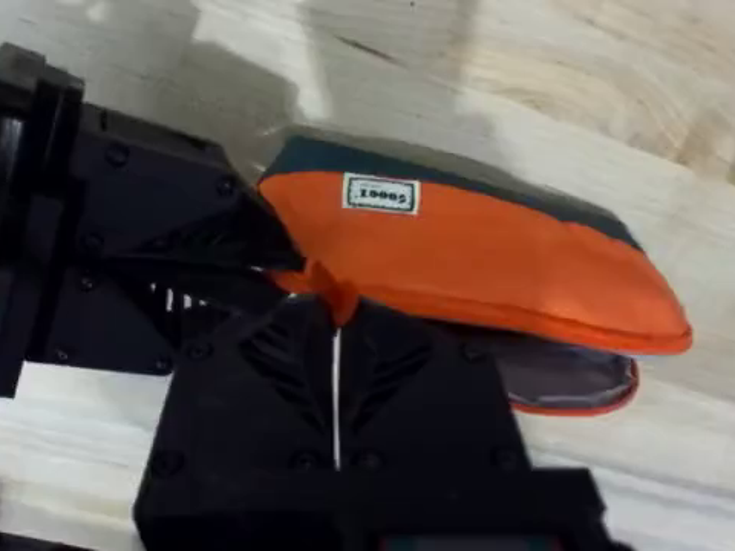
**What's the spatial distance between the point at (363, 198) and the point at (715, 435)?
A: 63.2cm
B: 34.4cm**
B: 34.4cm

**What's the spatial distance between the point at (570, 515) and the point at (466, 521)?
A: 3.8cm
B: 8.2cm
C: 1.8cm**
C: 1.8cm

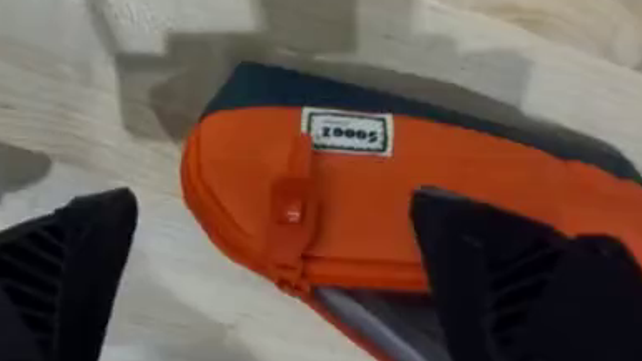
**What's the spatial distance between the point at (2, 0) and the point at (5, 152)?
A: 14.7cm
B: 7.6cm
C: 3.9cm**
B: 7.6cm

**What's the spatial distance between the point at (351, 202) and the point at (275, 19)?
A: 9.5cm
B: 19.8cm**
A: 9.5cm

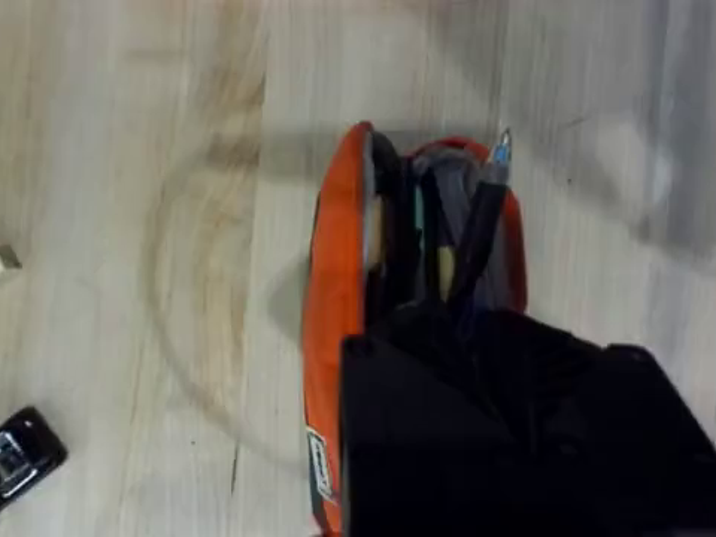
**What's the spatial distance between the point at (245, 407) and the point at (46, 366)?
A: 25.4cm
B: 12.6cm**
B: 12.6cm

**What's the spatial distance between the point at (591, 246) and the point at (531, 54)?
A: 5.8cm
B: 11.5cm**
B: 11.5cm

